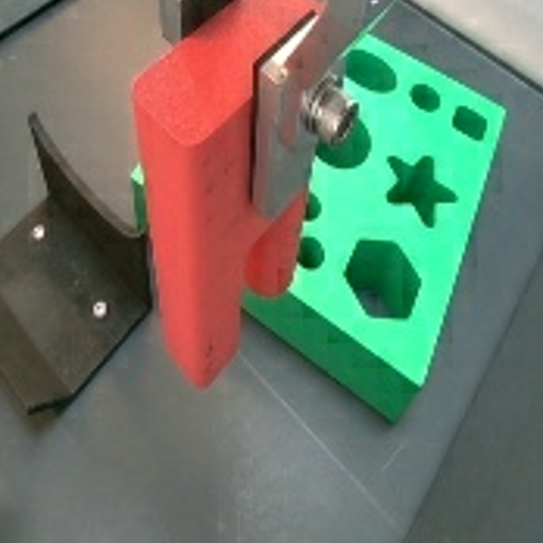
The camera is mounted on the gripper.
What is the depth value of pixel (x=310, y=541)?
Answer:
12.5 in
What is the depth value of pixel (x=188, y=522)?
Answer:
12.2 in
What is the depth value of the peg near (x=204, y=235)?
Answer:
5.3 in
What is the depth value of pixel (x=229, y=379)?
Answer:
13.9 in
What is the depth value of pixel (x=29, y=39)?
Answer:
18.7 in
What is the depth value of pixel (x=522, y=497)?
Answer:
11.7 in
